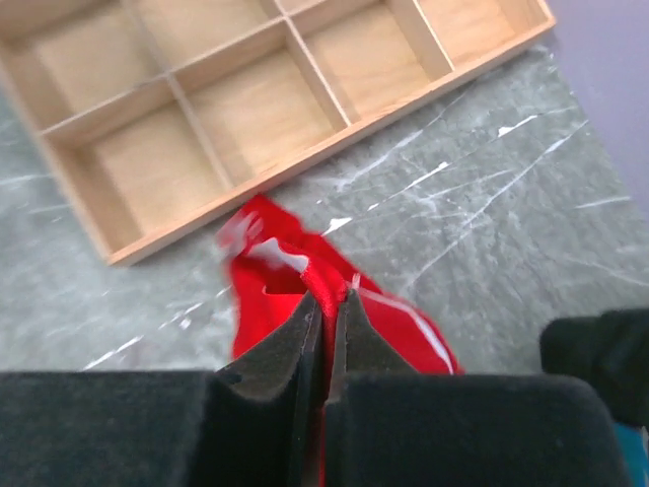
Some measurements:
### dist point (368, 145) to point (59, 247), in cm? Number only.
29.0

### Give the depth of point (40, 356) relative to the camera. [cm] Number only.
38.7

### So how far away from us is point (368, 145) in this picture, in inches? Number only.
16.5

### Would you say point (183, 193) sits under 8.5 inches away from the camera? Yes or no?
No.

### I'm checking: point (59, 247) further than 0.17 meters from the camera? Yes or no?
Yes.

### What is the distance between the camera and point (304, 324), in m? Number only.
0.106

